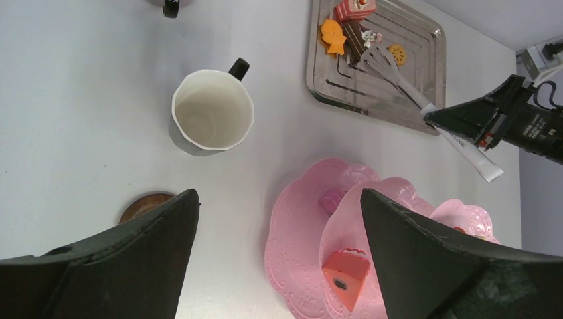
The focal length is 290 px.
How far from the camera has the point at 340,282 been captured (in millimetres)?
315

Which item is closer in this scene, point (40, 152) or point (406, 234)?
point (406, 234)

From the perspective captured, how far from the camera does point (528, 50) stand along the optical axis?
2.574 ft

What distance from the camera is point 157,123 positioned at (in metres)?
0.366

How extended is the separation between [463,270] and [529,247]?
0.949 m

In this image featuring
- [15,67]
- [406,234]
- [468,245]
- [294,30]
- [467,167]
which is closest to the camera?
[468,245]

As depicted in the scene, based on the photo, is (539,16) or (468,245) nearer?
(468,245)

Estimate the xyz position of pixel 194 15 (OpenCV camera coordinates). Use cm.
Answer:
(-12.4, -20.4, 40.0)

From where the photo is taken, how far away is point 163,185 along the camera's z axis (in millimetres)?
363

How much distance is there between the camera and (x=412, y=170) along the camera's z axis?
0.567 meters

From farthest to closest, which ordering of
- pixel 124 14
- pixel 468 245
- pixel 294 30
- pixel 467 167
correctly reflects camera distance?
pixel 467 167, pixel 294 30, pixel 124 14, pixel 468 245

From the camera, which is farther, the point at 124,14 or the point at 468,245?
the point at 124,14

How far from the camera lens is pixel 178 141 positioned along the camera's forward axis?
0.318 metres

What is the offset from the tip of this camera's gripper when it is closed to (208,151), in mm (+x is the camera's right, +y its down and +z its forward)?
(-75, -27, 145)

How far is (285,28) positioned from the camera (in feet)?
1.522

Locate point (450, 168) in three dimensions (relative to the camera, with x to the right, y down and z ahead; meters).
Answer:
(0.366, 0.017, 0.618)

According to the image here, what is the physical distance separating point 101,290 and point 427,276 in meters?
0.087

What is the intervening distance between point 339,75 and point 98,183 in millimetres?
402

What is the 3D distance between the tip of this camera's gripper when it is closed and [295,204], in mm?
285

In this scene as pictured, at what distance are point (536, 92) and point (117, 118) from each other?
0.522 m

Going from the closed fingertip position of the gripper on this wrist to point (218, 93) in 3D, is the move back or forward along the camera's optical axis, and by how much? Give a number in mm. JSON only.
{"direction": "forward", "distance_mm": 176}

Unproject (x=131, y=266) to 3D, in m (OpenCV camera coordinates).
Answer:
(-0.044, 0.031, 0.083)

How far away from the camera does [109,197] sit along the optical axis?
0.336 m

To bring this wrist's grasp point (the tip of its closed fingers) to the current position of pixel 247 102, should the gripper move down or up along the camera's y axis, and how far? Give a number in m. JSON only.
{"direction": "up", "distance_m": 0.080}

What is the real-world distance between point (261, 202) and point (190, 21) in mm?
275

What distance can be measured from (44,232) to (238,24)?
1.191 ft

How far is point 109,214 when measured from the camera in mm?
334
